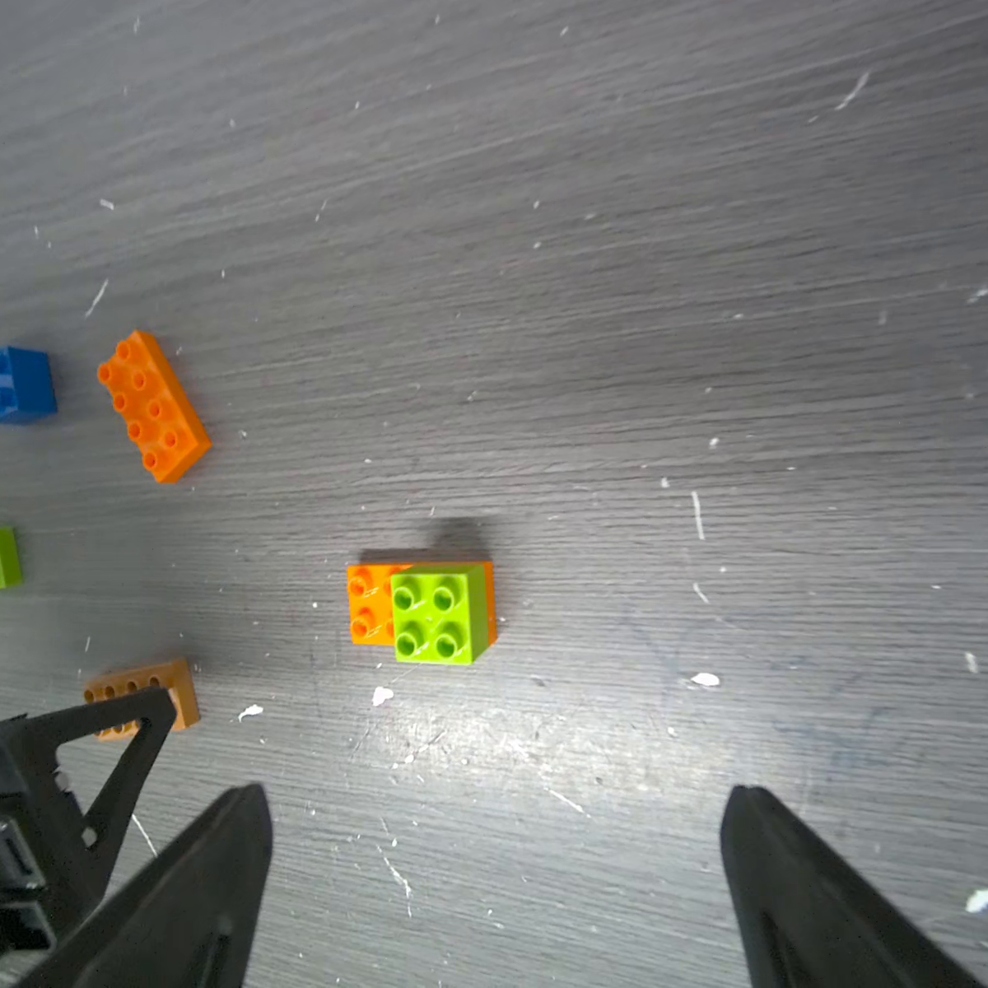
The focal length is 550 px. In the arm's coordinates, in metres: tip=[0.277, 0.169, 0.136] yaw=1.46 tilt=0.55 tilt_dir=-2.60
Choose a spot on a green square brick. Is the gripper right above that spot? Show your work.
Green square brick: at (439, 594)
Going straight down, the gripper lands at: (630, 627)
Offset right in the picture ≈ -0.064 m
Offset up in the picture ≈ 0.013 m
Picture right, in the arm's axes = (cos(yaw), sin(yaw)) = (cos(1.46), sin(1.46)) = (0.111, 0.994)
Picture up, in the arm's axes = (-sin(yaw), cos(yaw)) = (-0.994, 0.111)
Move = offset right · picture right + offset up · picture up = -0.064 · (0.111, 0.994) + 0.013 · (-0.994, 0.111) = (-0.020, -0.062) m
New position = tip + move = (0.277, 0.169) + (-0.020, -0.062) = (0.257, 0.107) m
Distance to move = √((-0.020)² + (-0.062)²) = 0.065 m
Lined up (within 0.02 m)? 0.065 ≥ 0.02, so no
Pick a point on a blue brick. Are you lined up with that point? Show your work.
Blue brick: at (11, 375)
Going straight down, the gripper lands at: (630, 627)
Offset right in the picture ≈ -0.312 m
Offset up in the picture ≈ 0.101 m
Picture right, in the arm's axes = (cos(yaw), sin(yaw)) = (cos(1.46), sin(1.46)) = (0.111, 0.994)
Picture up, in the arm's axes = (-sin(yaw), cos(yaw)) = (-0.994, 0.111)
Move = offset right · picture right + offset up · picture up = -0.312 · (0.111, 0.994) + 0.101 · (-0.994, 0.111) = (-0.135, -0.299) m
New position = tip + move = (0.277, 0.169) + (-0.135, -0.299) = (0.142, -0.130) m
Distance to move = √((-0.135)² + (-0.299)²) = 0.328 m
Lined up (within 0.02 m)? 0.328 ≥ 0.02, so no
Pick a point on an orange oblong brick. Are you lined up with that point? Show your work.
Orange oblong brick: at (153, 406)
Going straight down, the gripper lands at: (630, 627)
Offset right in the picture ≈ -0.224 m
Offset up in the picture ≈ 0.084 m
Picture right, in the arm's axes = (cos(yaw), sin(yaw)) = (cos(1.46), sin(1.46)) = (0.111, 0.994)
Picture up, in the arm's axes = (-sin(yaw), cos(yaw)) = (-0.994, 0.111)
Move = offset right · picture right + offset up · picture up = -0.224 · (0.111, 0.994) + 0.084 · (-0.994, 0.111) = (-0.108, -0.213) m
New position = tip + move = (0.277, 0.169) + (-0.108, -0.213) = (0.169, -0.044) m
Distance to move = √((-0.108)² + (-0.213)²) = 0.239 m
Lined up (within 0.02 m)? 0.239 ≥ 0.02, so no
